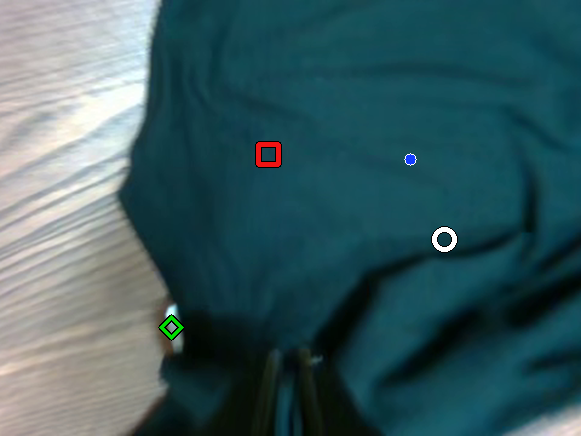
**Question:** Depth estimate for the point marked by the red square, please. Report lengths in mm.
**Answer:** Looks like 223 mm.

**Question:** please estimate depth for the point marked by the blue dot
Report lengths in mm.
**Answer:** 239 mm.

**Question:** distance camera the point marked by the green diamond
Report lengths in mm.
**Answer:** I'd say 229 mm.

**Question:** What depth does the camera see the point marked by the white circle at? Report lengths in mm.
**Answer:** The point marked by the white circle sits about 248 mm away.

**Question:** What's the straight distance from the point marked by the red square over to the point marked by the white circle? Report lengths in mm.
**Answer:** 123 mm or so.

